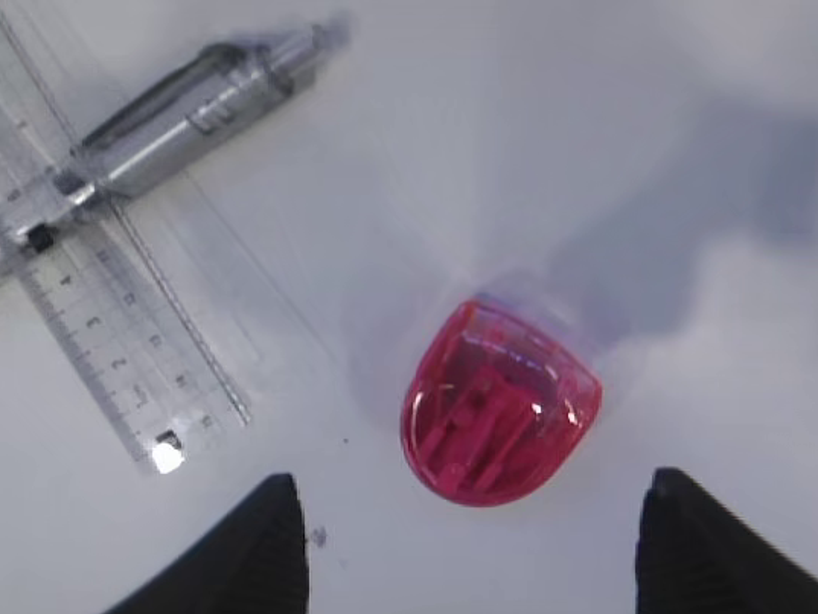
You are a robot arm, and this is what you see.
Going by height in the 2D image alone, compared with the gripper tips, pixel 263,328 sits higher.
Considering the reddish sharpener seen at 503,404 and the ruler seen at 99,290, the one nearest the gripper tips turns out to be the reddish sharpener.
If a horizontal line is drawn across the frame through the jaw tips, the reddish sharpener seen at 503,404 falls above it.
